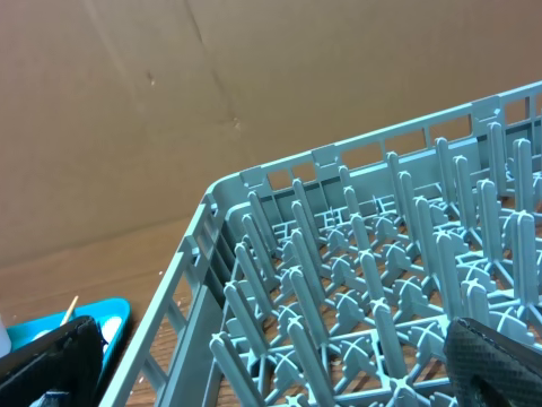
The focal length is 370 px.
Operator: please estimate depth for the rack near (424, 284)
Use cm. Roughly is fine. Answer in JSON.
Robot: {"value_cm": 31}
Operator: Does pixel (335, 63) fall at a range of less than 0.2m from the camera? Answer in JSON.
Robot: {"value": false}
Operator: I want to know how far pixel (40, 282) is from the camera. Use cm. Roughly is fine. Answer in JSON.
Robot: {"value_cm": 65}
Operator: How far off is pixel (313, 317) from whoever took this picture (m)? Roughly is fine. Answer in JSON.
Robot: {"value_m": 0.28}
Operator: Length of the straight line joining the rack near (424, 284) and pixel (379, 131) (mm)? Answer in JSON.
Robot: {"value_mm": 183}
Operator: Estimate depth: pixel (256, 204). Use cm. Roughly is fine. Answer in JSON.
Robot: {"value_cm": 44}
